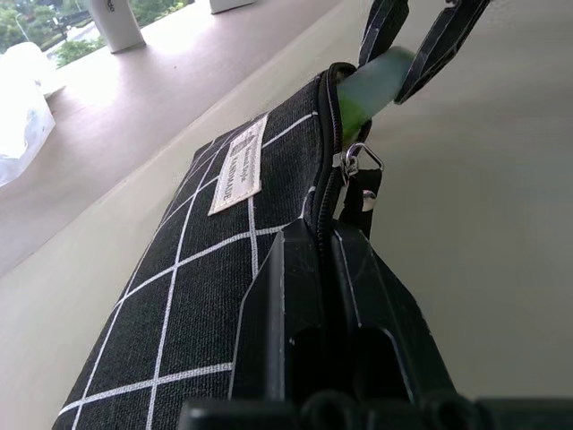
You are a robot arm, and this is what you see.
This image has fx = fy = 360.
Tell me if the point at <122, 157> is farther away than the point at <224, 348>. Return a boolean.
True
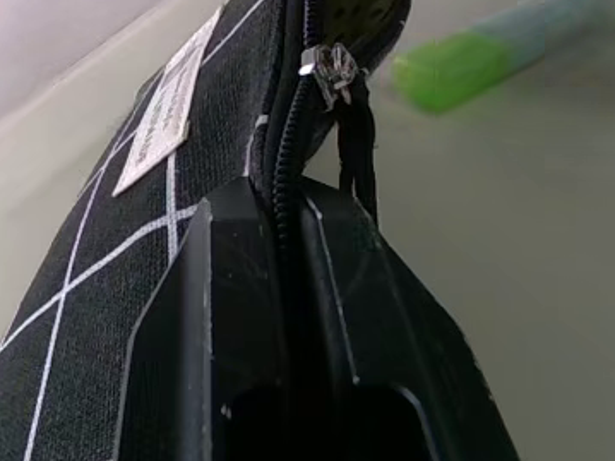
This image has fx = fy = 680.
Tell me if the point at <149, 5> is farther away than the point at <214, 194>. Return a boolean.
True
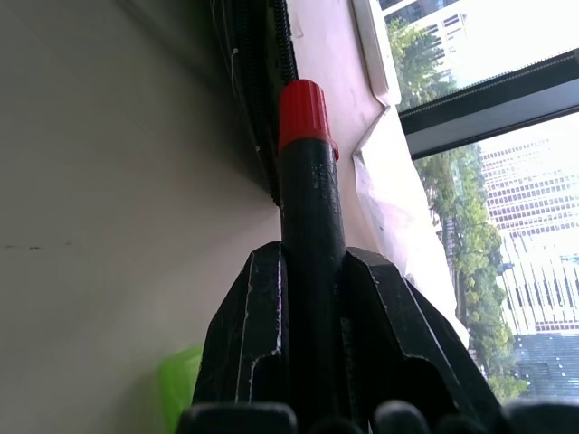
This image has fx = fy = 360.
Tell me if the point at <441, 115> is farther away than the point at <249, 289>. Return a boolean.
True
